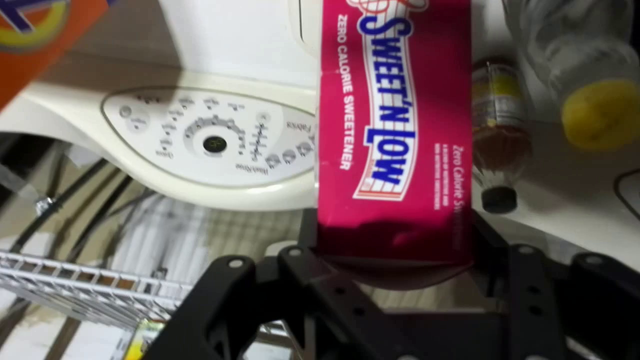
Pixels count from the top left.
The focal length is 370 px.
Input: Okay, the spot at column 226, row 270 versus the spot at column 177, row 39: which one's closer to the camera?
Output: the spot at column 226, row 270
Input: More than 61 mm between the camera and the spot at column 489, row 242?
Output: yes
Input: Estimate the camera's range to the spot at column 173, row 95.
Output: 540 mm
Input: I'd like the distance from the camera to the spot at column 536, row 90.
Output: 451 mm
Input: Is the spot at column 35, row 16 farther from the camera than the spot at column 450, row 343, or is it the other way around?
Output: the spot at column 35, row 16
